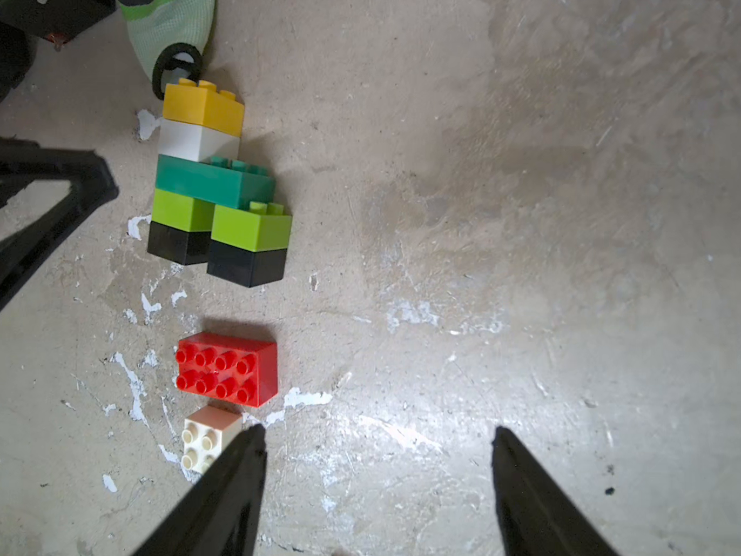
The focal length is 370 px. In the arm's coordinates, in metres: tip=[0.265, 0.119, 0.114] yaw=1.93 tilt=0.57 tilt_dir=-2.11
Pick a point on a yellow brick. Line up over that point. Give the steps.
Yellow brick: at (195, 105)
Spot straight below the gripper: (447, 339)
Error right in the picture ≈ -0.139 m
Error up in the picture ≈ 0.119 m
Picture right, in the arm's axes = (cos(yaw), sin(yaw)) = (cos(1.93), sin(1.93)) = (-0.352, 0.936)
Picture up, in the arm's axes = (-sin(yaw), cos(yaw)) = (-0.936, -0.352)
Move = error right * picture right + error up * picture up = -0.139 * (-0.352, 0.936) + 0.119 * (-0.936, -0.352) = (-0.062, -0.172) m
Target = tip + move = (0.265, 0.119) + (-0.062, -0.172) = (0.203, -0.053) m
Length of the move = sqrt((-0.062)^2 + (-0.172)^2) = 0.183 m
Lined up to begin with (within 0.02 m)? 0.183 >= 0.02, so no
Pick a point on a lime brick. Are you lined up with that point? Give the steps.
Lime brick: at (256, 228)
Spot straight below the gripper: (447, 339)
Error right in the picture ≈ -0.098 m
Error up in the picture ≈ 0.054 m
Picture right, in the arm's axes = (cos(yaw), sin(yaw)) = (cos(1.93), sin(1.93)) = (-0.352, 0.936)
Picture up, in the arm's axes = (-sin(yaw), cos(yaw)) = (-0.936, -0.352)
Move = error right * picture right + error up * picture up = -0.098 * (-0.352, 0.936) + 0.054 * (-0.936, -0.352) = (-0.016, -0.111) m
Target = tip + move = (0.265, 0.119) + (-0.016, -0.111) = (0.249, 0.008) m
Length of the move = sqrt((-0.016)^2 + (-0.111)^2) = 0.112 m
Lined up (within 0.02 m)? 0.112 >= 0.02, so no
